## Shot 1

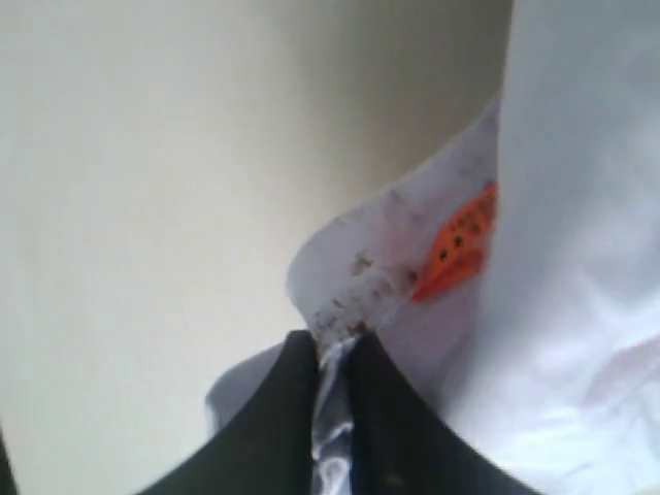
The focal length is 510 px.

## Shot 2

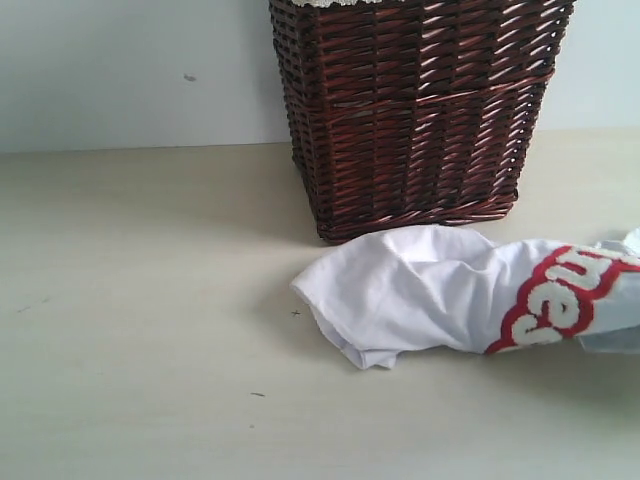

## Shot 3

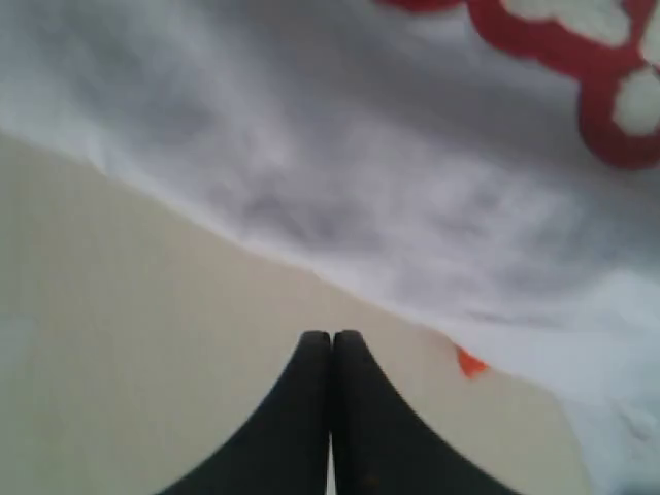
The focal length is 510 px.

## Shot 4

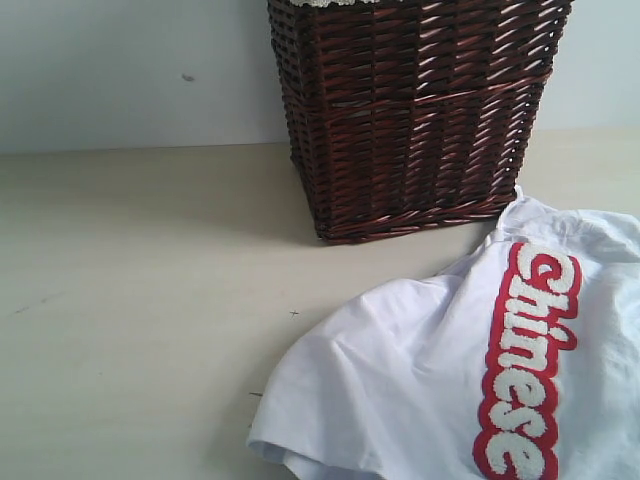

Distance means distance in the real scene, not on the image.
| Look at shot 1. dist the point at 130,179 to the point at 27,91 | 5.2 cm |
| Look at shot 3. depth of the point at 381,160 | 17.3 cm |
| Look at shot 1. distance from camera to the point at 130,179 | 21.2 cm |
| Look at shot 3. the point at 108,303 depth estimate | 18.4 cm |
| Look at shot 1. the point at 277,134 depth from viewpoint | 20.3 cm |
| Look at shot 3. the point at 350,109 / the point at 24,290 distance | 13.2 cm |
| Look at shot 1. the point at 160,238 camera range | 22.0 cm |
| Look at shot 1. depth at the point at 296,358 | 9.9 cm |
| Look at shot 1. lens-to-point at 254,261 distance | 22.0 cm |
